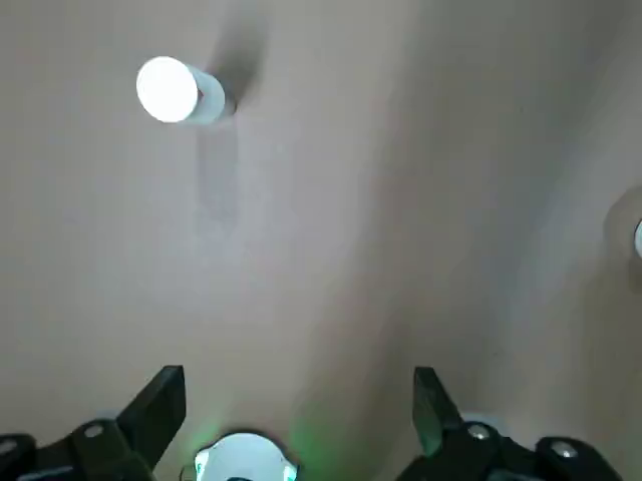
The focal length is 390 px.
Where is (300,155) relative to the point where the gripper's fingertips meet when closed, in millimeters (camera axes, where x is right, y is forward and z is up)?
(-25, 418, 184)

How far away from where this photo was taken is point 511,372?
678mm

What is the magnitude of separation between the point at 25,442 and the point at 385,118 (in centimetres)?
54.4

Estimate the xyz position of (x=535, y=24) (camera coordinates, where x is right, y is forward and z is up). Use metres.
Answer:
(0.289, 0.524, 0.302)

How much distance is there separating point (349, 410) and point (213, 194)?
1.463 ft

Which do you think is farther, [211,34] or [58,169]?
[58,169]

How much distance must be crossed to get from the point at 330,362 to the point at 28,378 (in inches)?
20.99

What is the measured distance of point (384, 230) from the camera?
60.6cm

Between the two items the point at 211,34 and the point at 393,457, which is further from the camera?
the point at 393,457

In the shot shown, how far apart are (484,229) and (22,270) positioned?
0.739m

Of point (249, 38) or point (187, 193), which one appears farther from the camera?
point (187, 193)

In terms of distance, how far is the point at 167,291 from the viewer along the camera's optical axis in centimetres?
63.4

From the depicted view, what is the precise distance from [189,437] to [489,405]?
553 millimetres

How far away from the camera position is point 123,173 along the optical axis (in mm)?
580

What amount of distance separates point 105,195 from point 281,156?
27.6 centimetres

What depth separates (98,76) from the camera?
0.542 m

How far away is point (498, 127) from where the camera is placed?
0.562m

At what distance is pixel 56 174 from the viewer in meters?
0.579

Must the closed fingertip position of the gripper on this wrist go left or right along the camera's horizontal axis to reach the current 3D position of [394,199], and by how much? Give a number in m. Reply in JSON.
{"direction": "right", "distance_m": 0.118}

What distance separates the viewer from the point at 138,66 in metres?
0.538

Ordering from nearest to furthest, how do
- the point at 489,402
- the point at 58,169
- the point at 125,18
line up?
the point at 125,18
the point at 58,169
the point at 489,402

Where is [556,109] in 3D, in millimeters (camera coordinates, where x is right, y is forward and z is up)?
(336, 555, 197)

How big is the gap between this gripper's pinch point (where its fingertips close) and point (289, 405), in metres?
0.593

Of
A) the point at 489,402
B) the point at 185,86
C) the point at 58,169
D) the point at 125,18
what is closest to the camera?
the point at 185,86

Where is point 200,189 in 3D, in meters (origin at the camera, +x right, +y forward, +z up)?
(-0.185, 0.587, 0.085)

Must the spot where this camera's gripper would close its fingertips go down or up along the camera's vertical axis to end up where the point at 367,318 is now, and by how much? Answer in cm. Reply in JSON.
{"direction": "down", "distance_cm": 6.9}

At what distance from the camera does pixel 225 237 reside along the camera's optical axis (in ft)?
1.998
